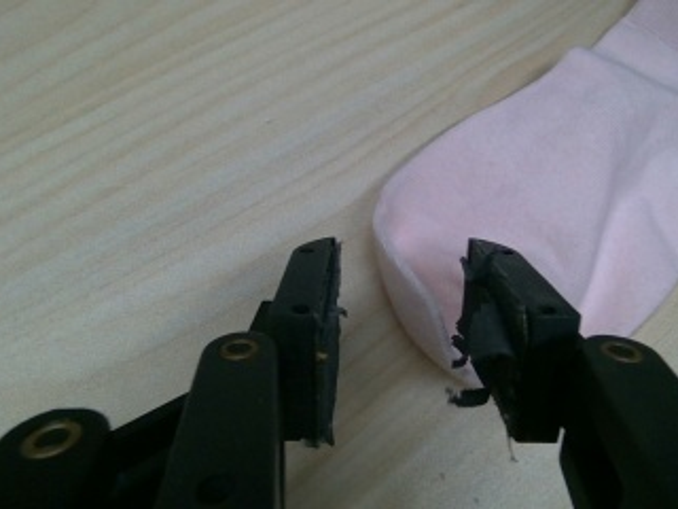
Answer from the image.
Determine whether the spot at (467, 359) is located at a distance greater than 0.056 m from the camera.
Yes.
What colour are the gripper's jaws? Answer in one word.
Black
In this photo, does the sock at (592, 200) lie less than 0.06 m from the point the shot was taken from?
No.
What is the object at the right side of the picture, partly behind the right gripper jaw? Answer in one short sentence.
It is a soft pink piece of cloth that looks like a sock.
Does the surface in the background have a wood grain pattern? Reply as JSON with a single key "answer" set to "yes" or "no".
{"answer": "yes"}
